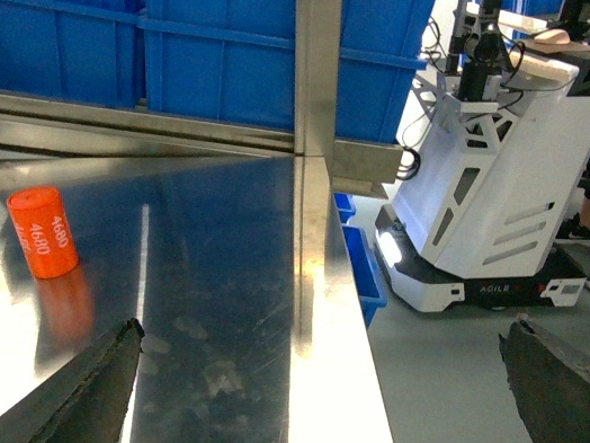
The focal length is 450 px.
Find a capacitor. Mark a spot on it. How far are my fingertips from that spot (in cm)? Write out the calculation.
Where the fingertips would meet: at (318, 333), depth ≈ 10.1 cm
Capacitor: at (42, 233), depth ≈ 43.4 cm
Ahead = object depth - fingertip depth = 43.4 - 10.1 = 33.3 cm
Right of the fingertips ≈ -23.8 cm
Down from the fingertips ≈ -2.1 cm
Distance = √(ahead² + right² + down²) = √(33.3² + (-23.8)² + (-2.1)²) = 41.0 cm
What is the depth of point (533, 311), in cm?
161.1
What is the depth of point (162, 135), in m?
0.773
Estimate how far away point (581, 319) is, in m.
1.574
